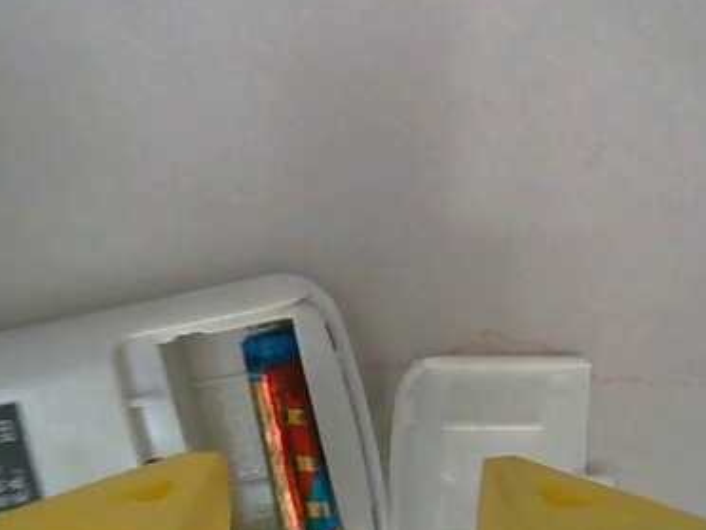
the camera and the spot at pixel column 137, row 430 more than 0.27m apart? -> no
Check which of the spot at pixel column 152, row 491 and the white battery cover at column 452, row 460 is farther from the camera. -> the white battery cover at column 452, row 460
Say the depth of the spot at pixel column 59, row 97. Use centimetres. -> ~12.4cm
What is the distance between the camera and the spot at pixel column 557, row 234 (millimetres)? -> ~128mm
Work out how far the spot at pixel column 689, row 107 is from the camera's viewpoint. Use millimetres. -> ~123mm
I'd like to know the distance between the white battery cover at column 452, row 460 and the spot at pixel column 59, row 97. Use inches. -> ~3.7in
